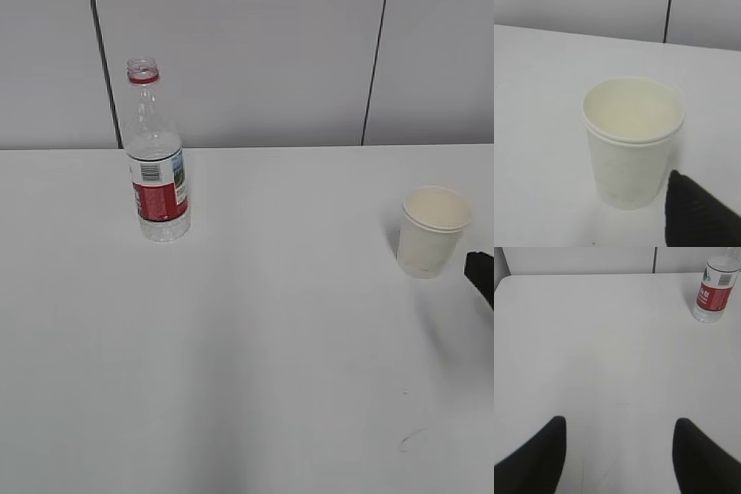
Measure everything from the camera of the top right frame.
The cup at <632, 141>: how wide? No need to be exact.

~6 centimetres

How far does the cup at <632, 141> extend at its longest? No need to be exact.

~10 centimetres

Please report the distance between the lens and the cup at <632, 141>. No need to be exact.

~23 centimetres

